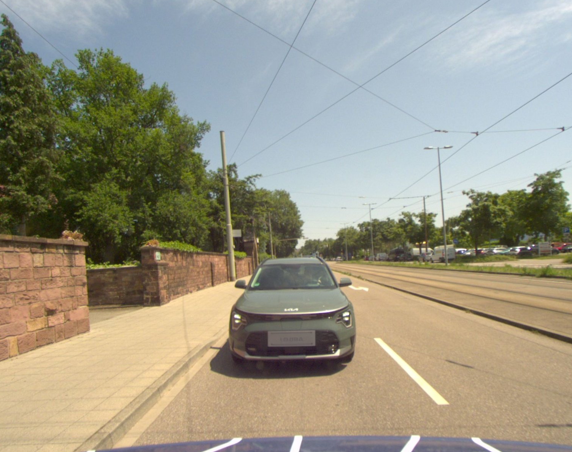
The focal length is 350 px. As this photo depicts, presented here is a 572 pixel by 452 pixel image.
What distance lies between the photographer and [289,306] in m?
4.86

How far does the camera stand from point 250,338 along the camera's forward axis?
4.32 meters

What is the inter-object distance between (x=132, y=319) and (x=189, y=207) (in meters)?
23.0

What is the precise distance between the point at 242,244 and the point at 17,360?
37.2m

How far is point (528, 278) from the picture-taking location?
633 inches

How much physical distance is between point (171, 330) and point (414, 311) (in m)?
6.73

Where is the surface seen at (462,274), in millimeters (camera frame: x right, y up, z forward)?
(11440, -3166, 21720)

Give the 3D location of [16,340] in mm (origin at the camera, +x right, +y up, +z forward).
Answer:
(-4390, -1891, 5659)

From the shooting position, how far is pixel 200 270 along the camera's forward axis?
17.5 meters

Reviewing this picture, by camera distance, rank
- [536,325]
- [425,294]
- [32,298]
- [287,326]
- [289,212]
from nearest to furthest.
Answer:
[287,326]
[32,298]
[536,325]
[425,294]
[289,212]

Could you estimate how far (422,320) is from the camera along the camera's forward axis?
8.41 meters

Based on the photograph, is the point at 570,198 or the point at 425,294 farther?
the point at 570,198

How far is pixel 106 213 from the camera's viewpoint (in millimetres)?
23269

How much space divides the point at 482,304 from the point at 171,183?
32.9 metres

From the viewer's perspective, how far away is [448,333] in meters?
7.01

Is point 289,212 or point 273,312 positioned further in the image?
point 289,212

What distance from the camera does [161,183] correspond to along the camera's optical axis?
121ft

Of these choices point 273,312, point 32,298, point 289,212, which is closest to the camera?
point 273,312

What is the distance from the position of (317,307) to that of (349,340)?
2.01 feet

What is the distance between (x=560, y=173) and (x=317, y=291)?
44099mm

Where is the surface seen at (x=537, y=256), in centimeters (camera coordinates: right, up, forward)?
(2934, -357, 3891)

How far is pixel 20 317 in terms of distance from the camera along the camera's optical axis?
19.1ft

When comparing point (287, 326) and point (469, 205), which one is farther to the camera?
point (469, 205)
